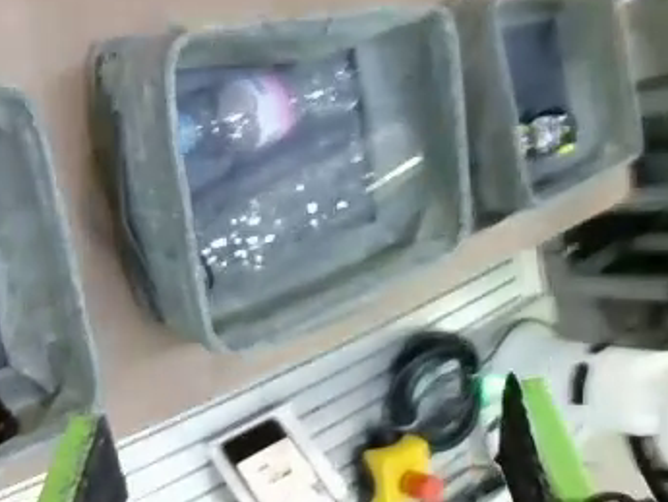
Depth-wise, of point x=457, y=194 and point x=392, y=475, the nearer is point x=457, y=194.
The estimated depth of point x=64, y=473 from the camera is 11.7 cm.
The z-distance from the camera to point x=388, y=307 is 68.4 cm.
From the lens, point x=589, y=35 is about 84.2 cm away.
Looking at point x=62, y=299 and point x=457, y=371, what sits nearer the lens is point x=62, y=299.
